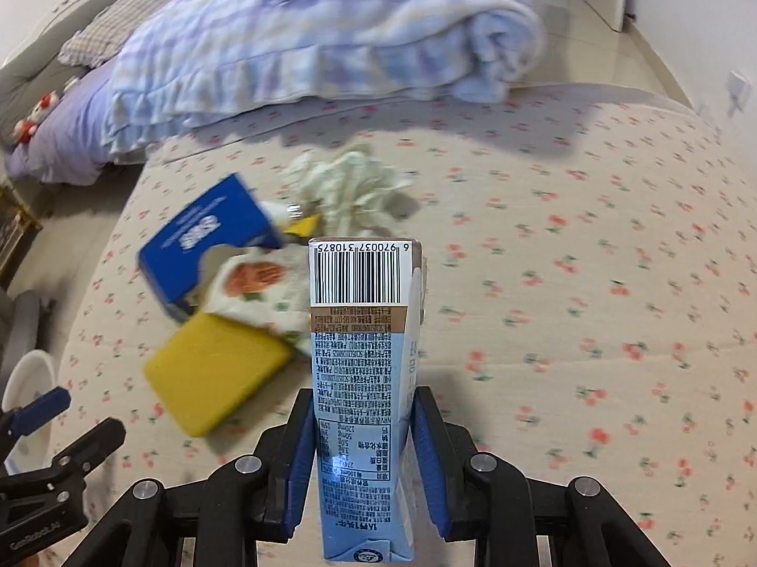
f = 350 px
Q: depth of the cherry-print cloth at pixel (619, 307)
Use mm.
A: approx. 192 mm
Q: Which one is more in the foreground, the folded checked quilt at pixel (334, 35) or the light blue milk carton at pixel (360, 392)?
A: the light blue milk carton
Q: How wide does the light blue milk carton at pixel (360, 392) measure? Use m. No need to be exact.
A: approx. 0.03 m
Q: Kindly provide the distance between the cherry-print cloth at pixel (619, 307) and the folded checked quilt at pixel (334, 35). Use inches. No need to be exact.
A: approx. 13 in
